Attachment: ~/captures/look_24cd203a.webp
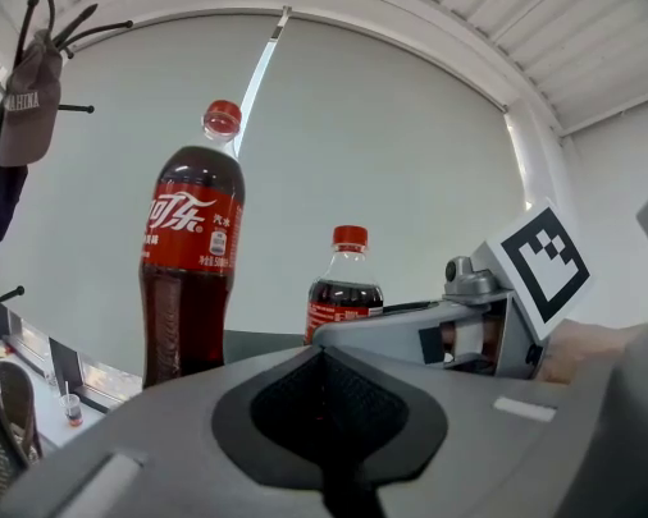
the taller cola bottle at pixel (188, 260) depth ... 0.092 m
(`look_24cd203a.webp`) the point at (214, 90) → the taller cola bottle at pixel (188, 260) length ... 0.876 m
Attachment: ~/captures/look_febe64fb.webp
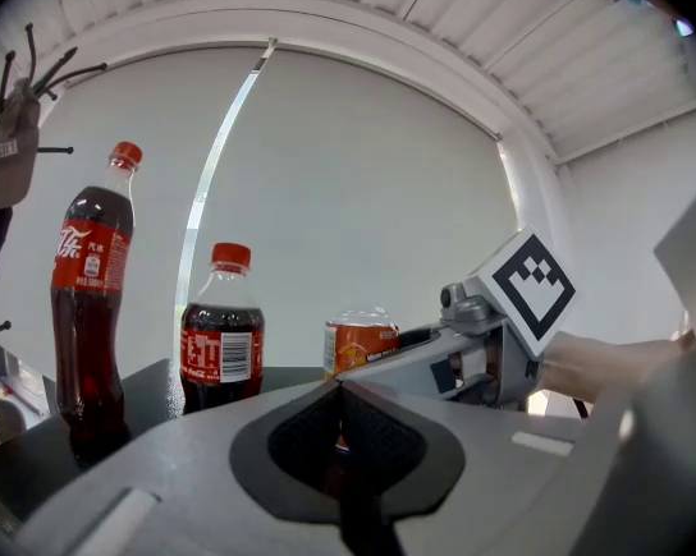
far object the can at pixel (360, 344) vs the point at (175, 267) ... the point at (175, 267)
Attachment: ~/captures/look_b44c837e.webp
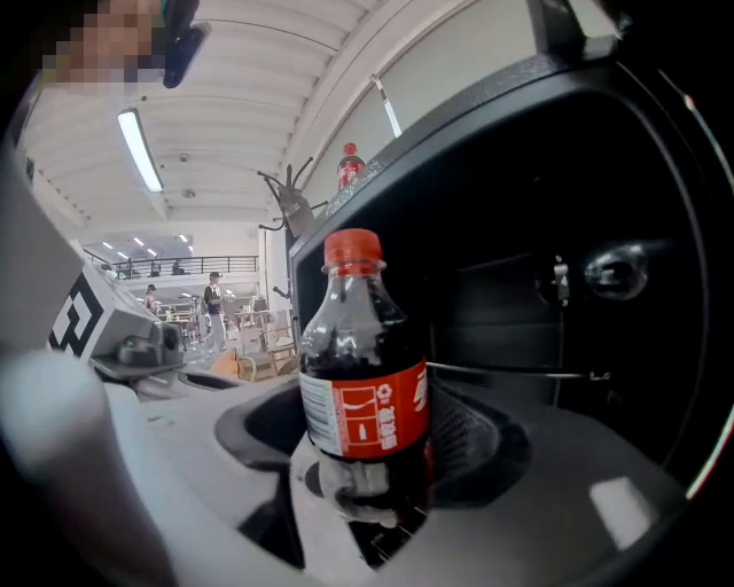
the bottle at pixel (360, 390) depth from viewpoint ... 0.055 m
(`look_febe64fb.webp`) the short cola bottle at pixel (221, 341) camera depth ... 0.100 m
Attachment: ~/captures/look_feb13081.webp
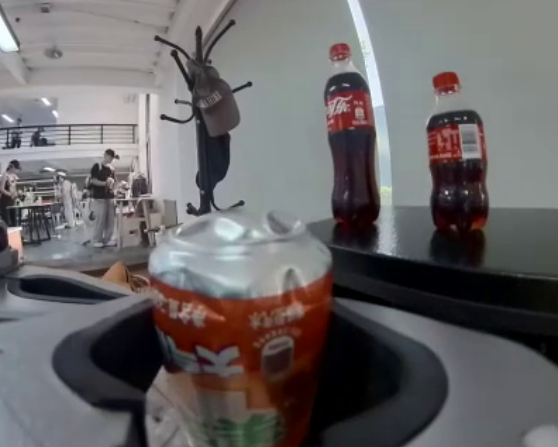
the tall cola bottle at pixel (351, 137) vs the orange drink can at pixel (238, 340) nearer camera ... the orange drink can
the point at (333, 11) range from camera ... 0.624 m
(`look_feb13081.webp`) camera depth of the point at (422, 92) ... 0.516 m
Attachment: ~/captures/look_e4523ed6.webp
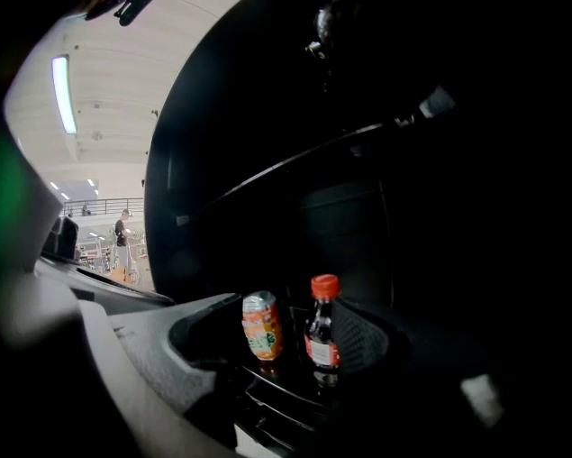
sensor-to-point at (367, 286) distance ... 0.271 m
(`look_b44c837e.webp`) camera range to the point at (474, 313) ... 0.333 m
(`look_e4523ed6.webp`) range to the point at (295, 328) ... 0.379 m
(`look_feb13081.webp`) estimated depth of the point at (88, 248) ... 2.525 m
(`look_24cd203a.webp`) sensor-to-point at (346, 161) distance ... 0.643 m
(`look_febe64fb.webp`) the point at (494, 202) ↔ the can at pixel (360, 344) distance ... 1.354 m
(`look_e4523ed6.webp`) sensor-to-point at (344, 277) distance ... 0.300 m
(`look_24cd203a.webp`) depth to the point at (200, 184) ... 0.095 m
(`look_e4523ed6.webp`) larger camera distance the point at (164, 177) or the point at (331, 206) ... the point at (331, 206)
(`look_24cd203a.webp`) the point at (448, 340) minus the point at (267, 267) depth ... -0.471 m
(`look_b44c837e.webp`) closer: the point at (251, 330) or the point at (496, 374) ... the point at (496, 374)
